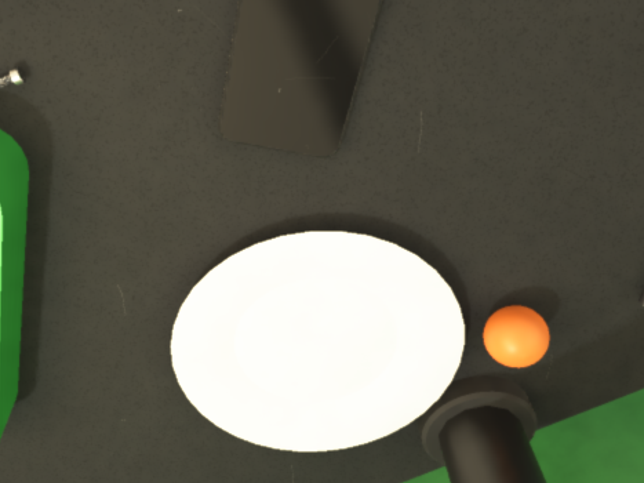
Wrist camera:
[request] What distance separates the plate seen at (317, 341) from the camera, in cm? Answer in a sentence.
[reply] It's roughly 49.4 cm from the lens.
[request] I'm trying to tell which is farther from the camera, the spot at (355, 58) or the ball seen at (516, 336). Answer in a sentence.
[reply] I think the ball seen at (516, 336).
[request] What's the z-distance of the spot at (521, 224) from the camera, in cm? Answer in a sentence.
[reply] I'd estimate 45.8 cm.
